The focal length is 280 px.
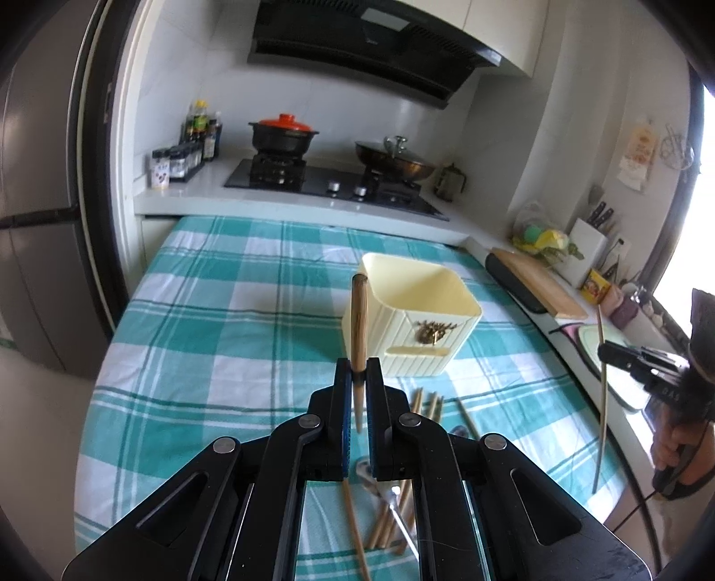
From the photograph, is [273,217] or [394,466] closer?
[394,466]

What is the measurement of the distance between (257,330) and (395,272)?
224mm

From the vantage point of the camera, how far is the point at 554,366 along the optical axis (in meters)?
0.49

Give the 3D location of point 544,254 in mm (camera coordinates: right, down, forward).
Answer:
(721, -156, 867)

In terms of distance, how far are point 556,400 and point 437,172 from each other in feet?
3.95

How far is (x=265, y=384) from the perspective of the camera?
31.9 cm

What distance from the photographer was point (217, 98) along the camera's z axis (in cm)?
81.7

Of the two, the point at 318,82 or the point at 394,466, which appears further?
the point at 318,82

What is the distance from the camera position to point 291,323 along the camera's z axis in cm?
41.6

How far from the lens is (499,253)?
0.75 meters

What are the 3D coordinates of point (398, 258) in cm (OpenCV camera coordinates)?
(6.6, -5.6, 41.2)

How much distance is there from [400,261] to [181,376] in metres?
0.35

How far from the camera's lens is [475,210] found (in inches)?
43.94

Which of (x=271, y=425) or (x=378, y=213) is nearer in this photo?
(x=271, y=425)

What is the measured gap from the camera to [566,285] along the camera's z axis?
31.60 inches

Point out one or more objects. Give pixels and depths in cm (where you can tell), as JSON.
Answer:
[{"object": "dark-tipped wooden chopstick", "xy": [359, 321]}, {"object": "checked teal cloth", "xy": [215, 313], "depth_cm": 38.5}, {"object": "cream utensil holder", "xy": [417, 313], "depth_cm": 30.6}, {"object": "metal spoon", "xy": [399, 515], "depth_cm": 22.0}]

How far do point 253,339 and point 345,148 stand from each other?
1.05m

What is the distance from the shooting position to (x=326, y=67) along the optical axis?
79.9 cm
